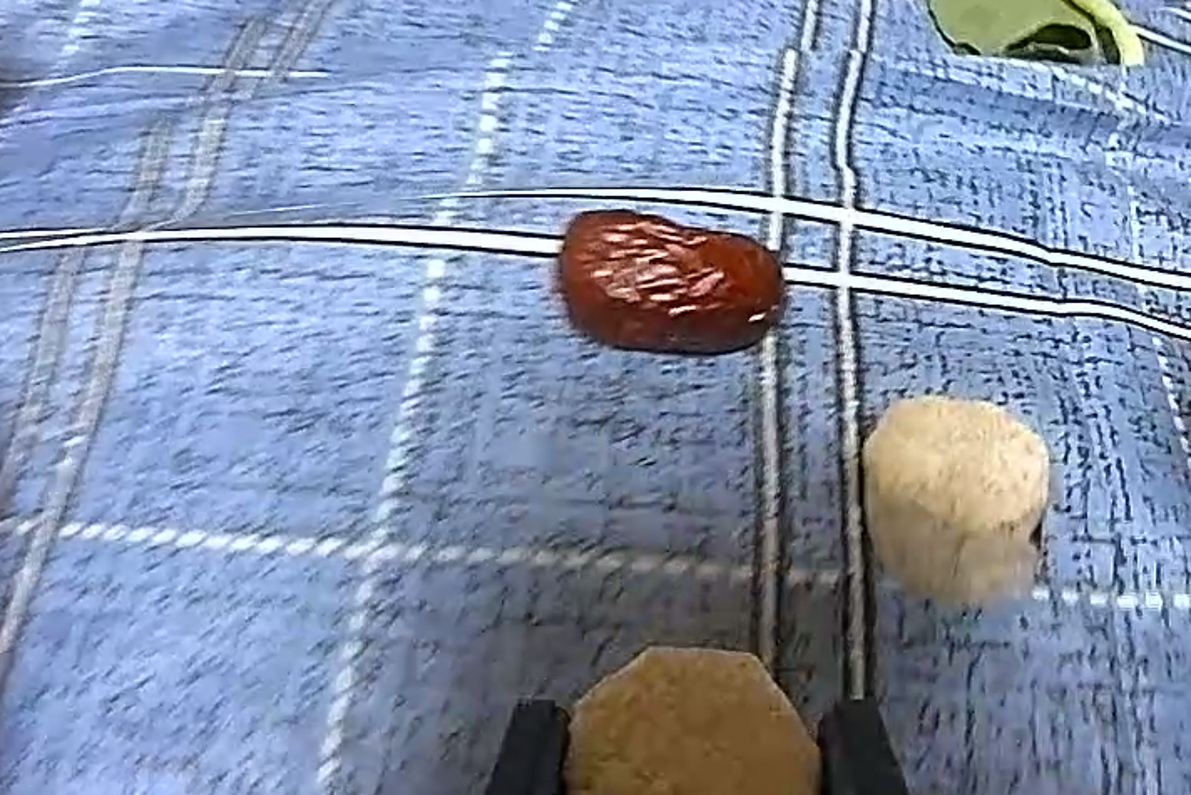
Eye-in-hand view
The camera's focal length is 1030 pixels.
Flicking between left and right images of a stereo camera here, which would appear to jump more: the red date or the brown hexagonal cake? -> The brown hexagonal cake
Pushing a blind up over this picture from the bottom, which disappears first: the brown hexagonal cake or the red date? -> The brown hexagonal cake
